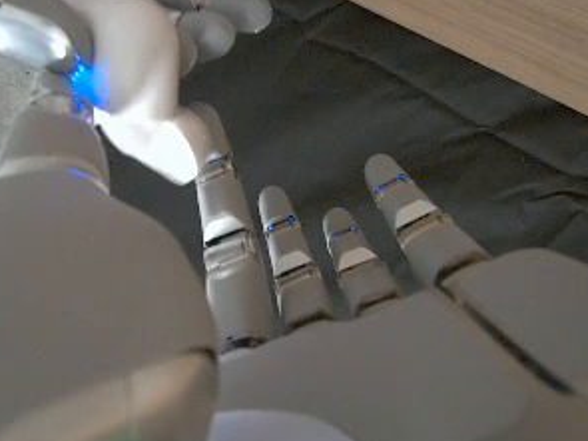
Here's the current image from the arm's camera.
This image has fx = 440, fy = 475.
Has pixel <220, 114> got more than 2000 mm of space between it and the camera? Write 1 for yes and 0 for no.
0
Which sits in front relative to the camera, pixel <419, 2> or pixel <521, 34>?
Pixel <521, 34>
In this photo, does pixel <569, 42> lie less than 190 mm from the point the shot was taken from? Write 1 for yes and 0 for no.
0
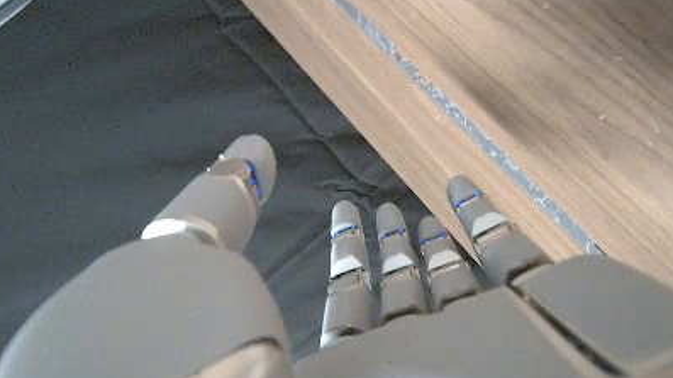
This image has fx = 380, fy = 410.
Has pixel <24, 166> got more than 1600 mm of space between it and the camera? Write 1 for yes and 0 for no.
0
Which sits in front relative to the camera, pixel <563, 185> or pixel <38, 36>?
Pixel <563, 185>
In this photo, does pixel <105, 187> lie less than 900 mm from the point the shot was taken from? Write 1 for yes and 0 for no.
1
